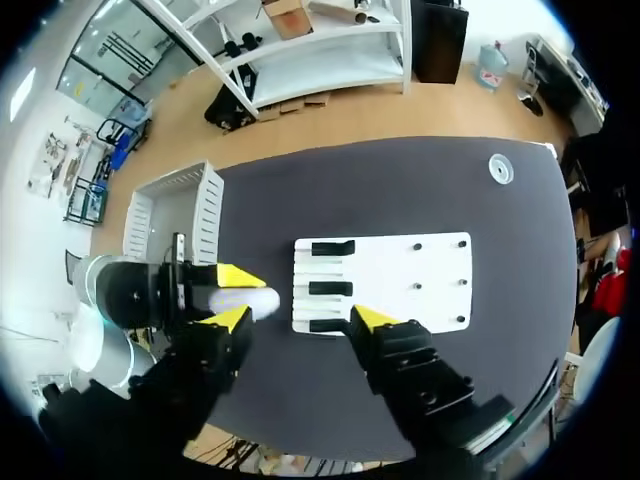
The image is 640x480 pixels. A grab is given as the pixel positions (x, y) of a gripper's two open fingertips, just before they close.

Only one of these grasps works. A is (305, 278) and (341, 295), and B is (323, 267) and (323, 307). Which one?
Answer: B

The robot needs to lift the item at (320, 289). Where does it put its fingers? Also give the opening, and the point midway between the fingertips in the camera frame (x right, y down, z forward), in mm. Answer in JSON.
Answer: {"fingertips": [[332, 300], [333, 274]], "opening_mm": 41, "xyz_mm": [38, 83, 315]}

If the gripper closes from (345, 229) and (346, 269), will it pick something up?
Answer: Yes

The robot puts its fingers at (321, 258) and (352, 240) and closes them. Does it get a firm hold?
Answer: No

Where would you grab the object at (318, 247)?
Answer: [[335, 236], [335, 262]]

